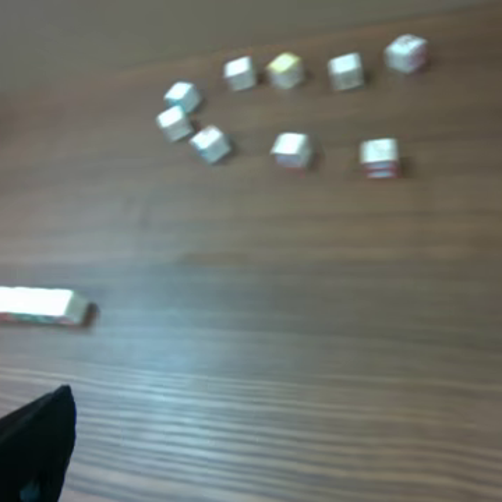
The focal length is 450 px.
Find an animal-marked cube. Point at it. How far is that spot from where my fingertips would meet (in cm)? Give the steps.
Where the fingertips would meet: at (291, 416), depth ≈ 9.5 cm
Animal-marked cube: at (406, 50), depth ≈ 54.5 cm
Forward = object depth − fingertip depth = 54.5 − 9.5 = 45.0 cm
Right of the fingertips ≈ 13.8 cm
Down from the fingertips ≈ -27.6 cm
Total distance = √(forward² + right² + down²) = √(45.0² + 13.8² + (-27.6)²) = 54.6 cm
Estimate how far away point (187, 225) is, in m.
0.539
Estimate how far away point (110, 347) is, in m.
0.480
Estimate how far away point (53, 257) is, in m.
0.576
